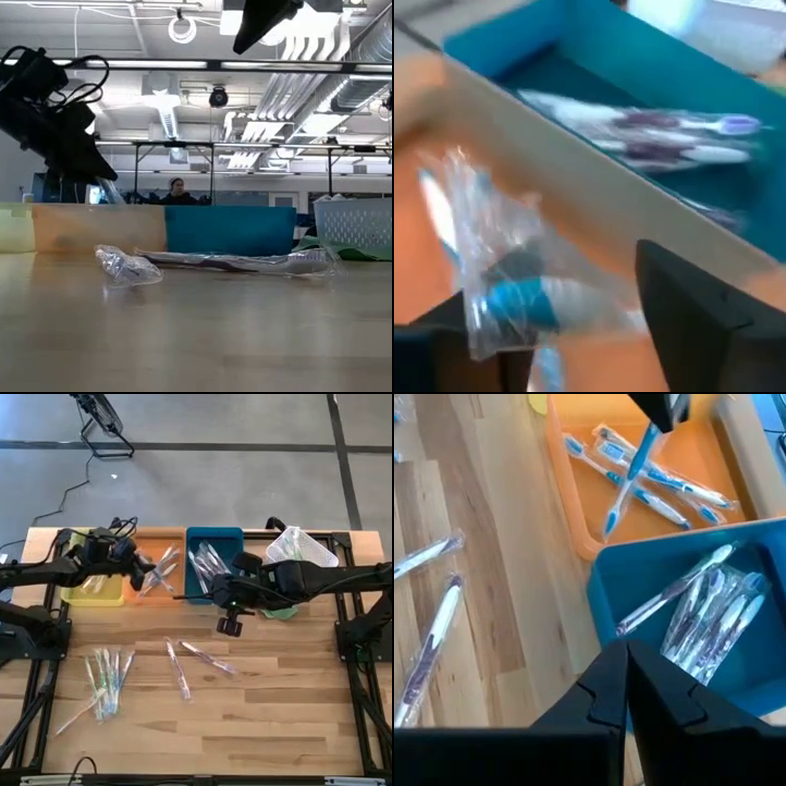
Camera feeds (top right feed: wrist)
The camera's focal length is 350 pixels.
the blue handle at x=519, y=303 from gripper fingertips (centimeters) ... 4.3
